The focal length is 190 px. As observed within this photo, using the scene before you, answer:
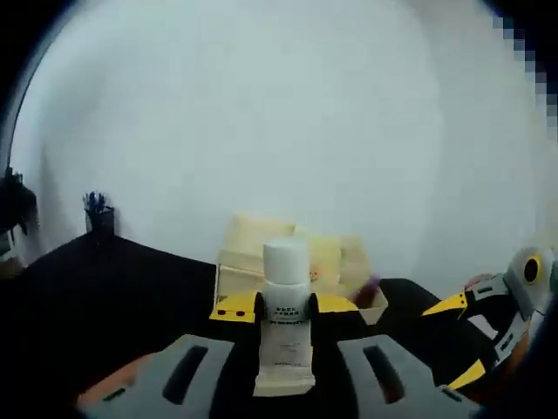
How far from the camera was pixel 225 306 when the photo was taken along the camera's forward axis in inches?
3.44

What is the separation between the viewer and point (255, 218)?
1.490ft

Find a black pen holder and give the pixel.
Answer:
(98, 216)

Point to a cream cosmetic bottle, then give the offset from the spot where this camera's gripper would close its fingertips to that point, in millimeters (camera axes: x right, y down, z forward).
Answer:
(283, 345), offset (4, 39, -25)

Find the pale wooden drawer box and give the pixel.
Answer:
(248, 253)

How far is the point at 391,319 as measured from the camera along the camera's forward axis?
33.2cm

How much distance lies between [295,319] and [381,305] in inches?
12.72

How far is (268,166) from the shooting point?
0.435 metres

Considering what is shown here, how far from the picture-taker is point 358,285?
358 mm

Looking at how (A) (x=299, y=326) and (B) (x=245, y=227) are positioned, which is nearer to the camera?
(A) (x=299, y=326)

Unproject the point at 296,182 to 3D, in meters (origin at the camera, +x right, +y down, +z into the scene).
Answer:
(0.035, -0.071, 0.453)

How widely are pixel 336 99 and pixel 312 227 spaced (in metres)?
0.359

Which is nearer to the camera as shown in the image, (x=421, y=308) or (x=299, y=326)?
(x=299, y=326)

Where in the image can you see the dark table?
(131, 288)

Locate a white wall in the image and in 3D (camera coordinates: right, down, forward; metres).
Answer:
(288, 113), at (0.015, -0.241, 0.416)

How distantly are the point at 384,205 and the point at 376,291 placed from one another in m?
0.290

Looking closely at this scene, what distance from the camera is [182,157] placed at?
0.396 meters

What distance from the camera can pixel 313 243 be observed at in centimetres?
40.8

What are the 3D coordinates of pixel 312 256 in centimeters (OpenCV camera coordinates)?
(6.8, 10.2, 40.2)

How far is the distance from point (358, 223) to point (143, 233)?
0.626 metres

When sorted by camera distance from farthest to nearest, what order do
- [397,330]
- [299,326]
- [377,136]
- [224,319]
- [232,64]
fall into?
1. [377,136]
2. [232,64]
3. [397,330]
4. [299,326]
5. [224,319]

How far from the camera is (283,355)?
98 millimetres
